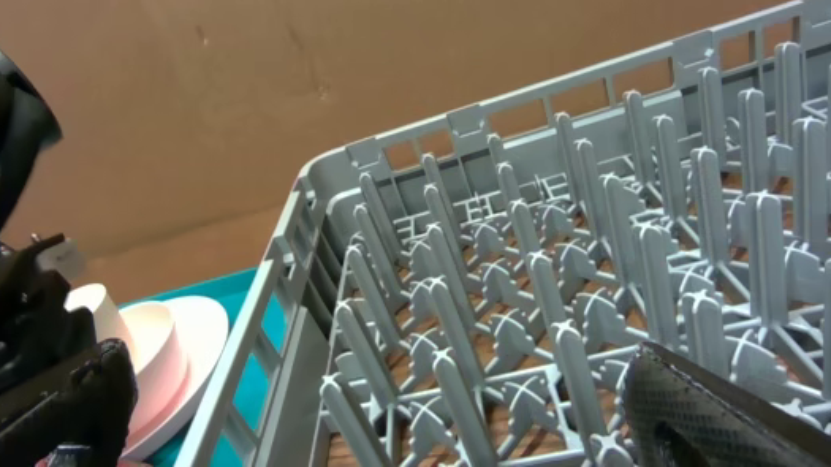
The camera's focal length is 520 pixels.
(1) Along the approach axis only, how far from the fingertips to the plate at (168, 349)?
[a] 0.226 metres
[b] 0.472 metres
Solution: [a] 0.226 metres
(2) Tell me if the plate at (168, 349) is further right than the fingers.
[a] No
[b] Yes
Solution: [a] No
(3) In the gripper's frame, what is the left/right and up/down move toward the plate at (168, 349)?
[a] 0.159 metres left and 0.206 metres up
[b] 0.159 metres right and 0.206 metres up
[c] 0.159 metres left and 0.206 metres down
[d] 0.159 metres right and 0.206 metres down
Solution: [c] 0.159 metres left and 0.206 metres down
